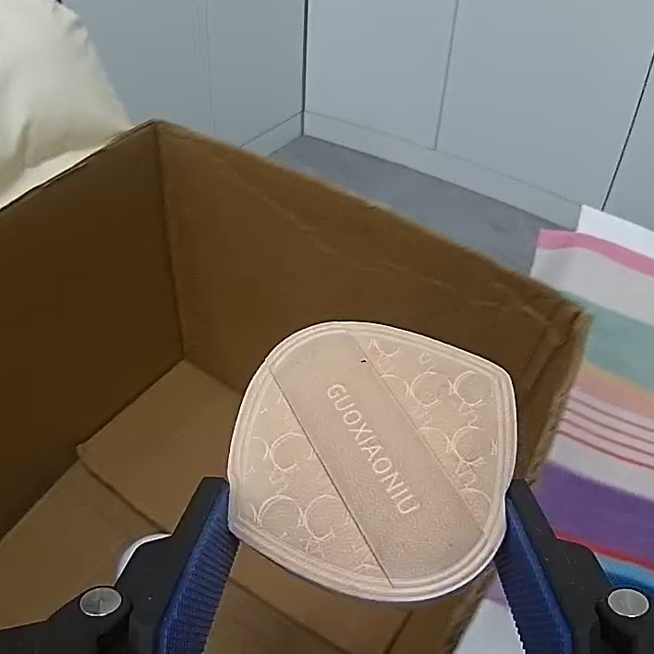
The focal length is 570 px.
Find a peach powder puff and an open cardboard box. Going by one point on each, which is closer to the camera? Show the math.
Peach powder puff: at (370, 454), depth ~ 11.5 cm
Open cardboard box: at (13, 315), depth ~ 27.8 cm
Comparison: 11.5 < 27.8
Answer: peach powder puff
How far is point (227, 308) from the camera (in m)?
0.389
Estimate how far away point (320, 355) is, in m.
0.130
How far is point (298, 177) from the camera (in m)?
0.284
